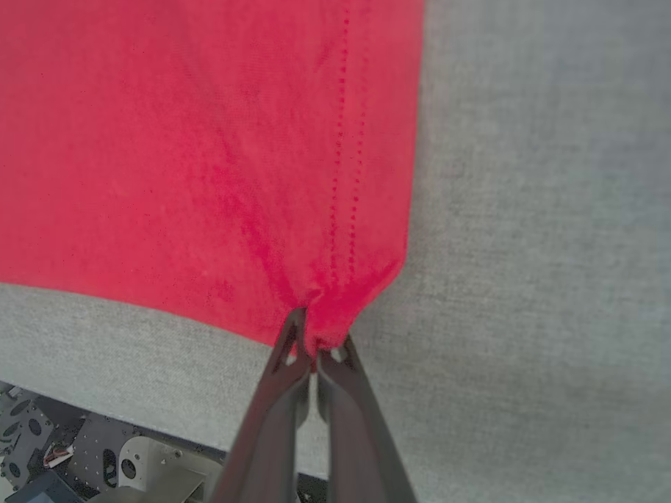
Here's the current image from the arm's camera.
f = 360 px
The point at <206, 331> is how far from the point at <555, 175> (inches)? Around 4.3 inches, point to point.
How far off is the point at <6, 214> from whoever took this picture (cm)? Close to 13.1 centimetres.
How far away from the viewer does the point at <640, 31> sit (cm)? Roughly 8.1 centimetres from the viewpoint.
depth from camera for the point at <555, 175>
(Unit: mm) 88 millimetres.
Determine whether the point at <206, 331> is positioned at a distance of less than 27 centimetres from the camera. Yes.
